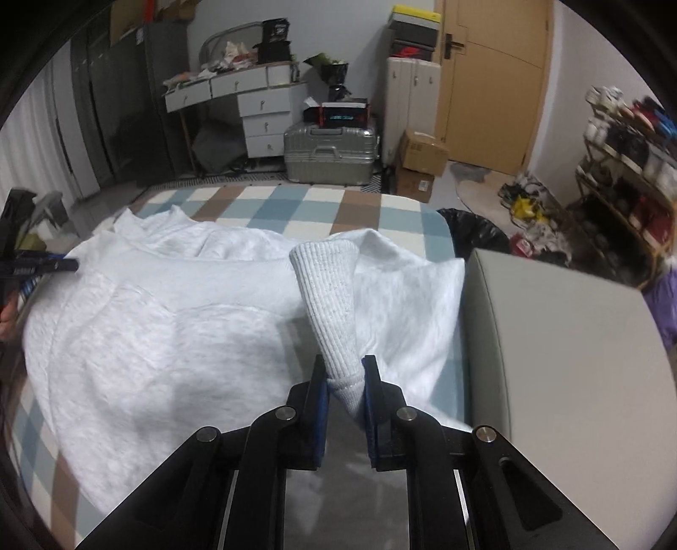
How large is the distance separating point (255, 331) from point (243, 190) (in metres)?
0.369

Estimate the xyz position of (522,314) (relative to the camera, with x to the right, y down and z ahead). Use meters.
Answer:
(0.162, 0.019, 0.195)

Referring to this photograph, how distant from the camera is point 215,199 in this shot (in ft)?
1.379

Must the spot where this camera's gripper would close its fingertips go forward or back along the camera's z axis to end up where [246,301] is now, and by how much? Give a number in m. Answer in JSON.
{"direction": "forward", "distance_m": 0.056}

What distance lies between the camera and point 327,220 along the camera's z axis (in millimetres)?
368

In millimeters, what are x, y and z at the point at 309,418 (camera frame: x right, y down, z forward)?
(-11, 40, 76)

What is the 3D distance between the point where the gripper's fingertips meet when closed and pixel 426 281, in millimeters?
99

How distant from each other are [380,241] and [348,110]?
1.158 meters

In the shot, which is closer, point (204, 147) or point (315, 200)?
point (315, 200)

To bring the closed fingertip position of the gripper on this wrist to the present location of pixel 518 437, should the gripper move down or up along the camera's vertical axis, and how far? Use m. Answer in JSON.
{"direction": "down", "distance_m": 0.063}

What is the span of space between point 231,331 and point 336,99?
67.31 inches

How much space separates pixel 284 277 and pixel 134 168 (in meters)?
2.248

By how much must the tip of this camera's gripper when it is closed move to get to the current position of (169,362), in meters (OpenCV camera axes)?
(-0.127, 0.014, 0.024)

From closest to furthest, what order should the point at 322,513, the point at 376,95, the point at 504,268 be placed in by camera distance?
the point at 322,513 < the point at 504,268 < the point at 376,95

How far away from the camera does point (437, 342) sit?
15.9 centimetres

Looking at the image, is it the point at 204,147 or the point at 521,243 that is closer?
the point at 521,243

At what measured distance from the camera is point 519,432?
5.17 inches

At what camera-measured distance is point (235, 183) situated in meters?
1.403

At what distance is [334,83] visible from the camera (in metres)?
1.235

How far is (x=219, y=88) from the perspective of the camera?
3.422 feet

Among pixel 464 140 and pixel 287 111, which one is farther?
pixel 464 140

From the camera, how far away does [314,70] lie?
1.197 meters

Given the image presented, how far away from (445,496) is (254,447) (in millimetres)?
53

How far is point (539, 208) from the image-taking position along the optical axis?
3.680 feet

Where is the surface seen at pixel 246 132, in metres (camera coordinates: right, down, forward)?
(-0.592, -0.987, 1.303)

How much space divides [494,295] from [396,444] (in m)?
0.198

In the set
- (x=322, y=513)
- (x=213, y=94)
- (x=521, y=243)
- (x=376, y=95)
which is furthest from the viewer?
(x=376, y=95)
